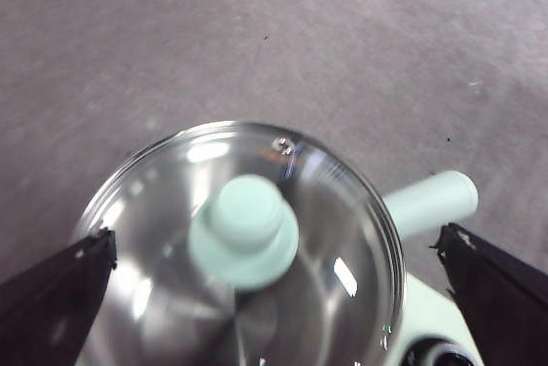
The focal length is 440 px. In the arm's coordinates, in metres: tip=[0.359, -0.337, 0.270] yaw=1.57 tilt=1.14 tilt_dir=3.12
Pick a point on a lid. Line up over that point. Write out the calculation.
Lid: at (259, 252)
Going straight down, the gripper lands at: (271, 355)
Offset right in the picture ≈ -0.006 m
Offset up in the picture ≈ 0.031 m
Picture right, in the arm's axes = (cos(yaw), sin(yaw)) = (cos(1.57), sin(1.57)) = (0.001, 1.000)
Picture up, in the arm's axes = (-sin(yaw), cos(yaw)) = (-1.000, 0.001)
Move = offset right × picture right + offset up × picture up = -0.006 × (0.001, 1.000) + 0.031 × (-1.000, 0.001) = (-0.031, -0.006) m
Goal = tip + move = (0.359, -0.337) + (-0.031, -0.006) = (0.328, -0.343) m
Distance to move = √((-0.031)² + (-0.006)²) = 0.032 m
Lined up before the move (within 0.02 m)? 0.032 ≥ 0.02, so no
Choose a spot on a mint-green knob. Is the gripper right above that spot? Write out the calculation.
Mint-green knob: at (244, 230)
Going straight down, the gripper lands at: (271, 355)
Offset right in the picture ≈ -0.012 m
Offset up in the picture ≈ 0.033 m
Picture right, in the arm's axes = (cos(yaw), sin(yaw)) = (cos(1.57), sin(1.57)) = (0.001, 1.000)
Picture up, in the arm's axes = (-sin(yaw), cos(yaw)) = (-1.000, 0.001)
Move = offset right × picture right + offset up × picture up = -0.012 × (0.001, 1.000) + 0.033 × (-1.000, 0.001) = (-0.033, -0.012) m
Goal = tip + move = (0.359, -0.337) + (-0.033, -0.012) = (0.326, -0.349) m
Distance to move = √((-0.033)² + (-0.012)²) = 0.035 m
Lined up (within 0.02 m)? 0.035 ≥ 0.02, so no
